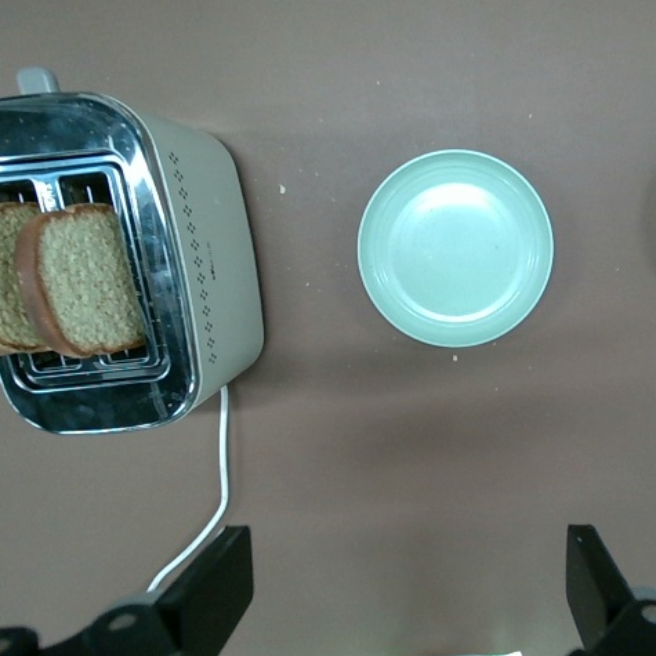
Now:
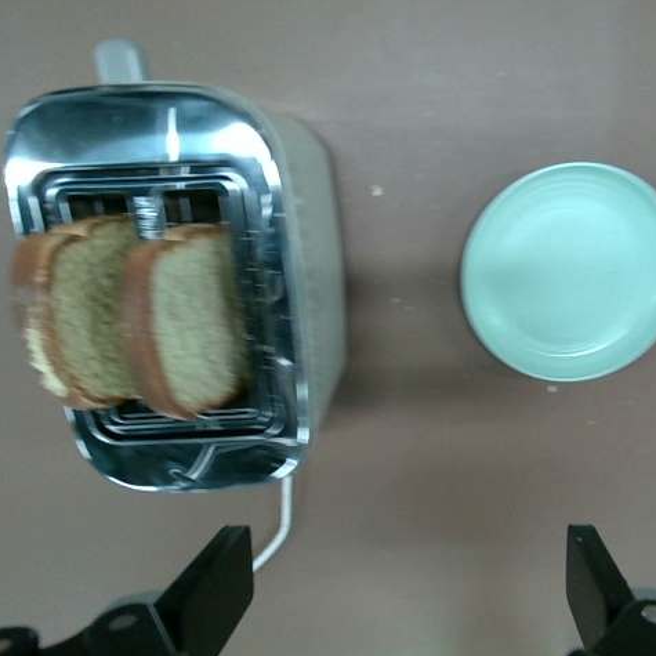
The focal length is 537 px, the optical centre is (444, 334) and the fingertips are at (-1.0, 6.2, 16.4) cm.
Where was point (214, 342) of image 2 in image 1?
[108, 298]
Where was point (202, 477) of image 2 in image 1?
[108, 418]
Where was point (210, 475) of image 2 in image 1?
[115, 416]
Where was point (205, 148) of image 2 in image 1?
[91, 141]
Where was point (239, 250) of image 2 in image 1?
[125, 222]
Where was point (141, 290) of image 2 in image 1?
[33, 246]
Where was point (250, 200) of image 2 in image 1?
[130, 181]
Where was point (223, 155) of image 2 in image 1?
[106, 146]
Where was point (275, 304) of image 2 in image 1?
[155, 264]
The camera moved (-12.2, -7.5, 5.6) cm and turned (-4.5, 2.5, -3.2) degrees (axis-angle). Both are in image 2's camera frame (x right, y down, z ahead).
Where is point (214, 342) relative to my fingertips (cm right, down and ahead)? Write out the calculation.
In image 1: (108, 298)
Lens distortion: small
Corrected for the turn = (108, 298) rotated by (4.5, -2.5, 3.2) degrees = (75, 233)
Shift in x = 75 - 214 = -139 px
Pixels from centre = 75 - 444 = -369 px
Depth = (focal length * move right - pixels from centre * move ahead) / shift = (537 * (-12.2) - (-369) * 5.6) / (-139) = (-6551.4 - (-2066.4)) / (-139) = -4485 / (-139) = 32.3 cm
Right of the camera = (x - centre x) * depth / focal length = (214 - 444) * 32.3 / 537 = -13.8 cm
Down from the camera = (y - centre y) * depth / focal length = (342 - 334) * 32.3 / 537 = 0.5 cm
Offset = (right, down, depth) - fingertips = (-13.8, 0.5, 32.3) - (-1.0, 6.2, 16.4) = (-12.8, -5.7, 15.9) cm
Between the fingers? no
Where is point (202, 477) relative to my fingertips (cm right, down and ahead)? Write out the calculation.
In image 1: (108, 418)
Lens distortion: small
Corrected for the turn = (108, 418) rotated by (4.5, -2.5, 3.2) degrees = (74, 357)
Shift in x = 74 - 202 = -128 px
Pixels from centre = 74 - 444 = -370 px
Depth = (focal length * move right - pixels from centre * move ahead) / shift = (537 * (-12.2) - (-370) * 5.6) / (-128) = (-6551.4 - (-2072)) / (-128) = -4479.4 / (-128) = 35.0 cm
Right of the camera ≈ -16.0 cm
Down from the camera ≈ 9.4 cm
Offset = (right, down, depth) - fingertips = (-16.0, 9.4, 35.0) - (-1.0, 6.2, 16.4) = (-15.0, 3.2, 18.6) cm
Between the fingers? no
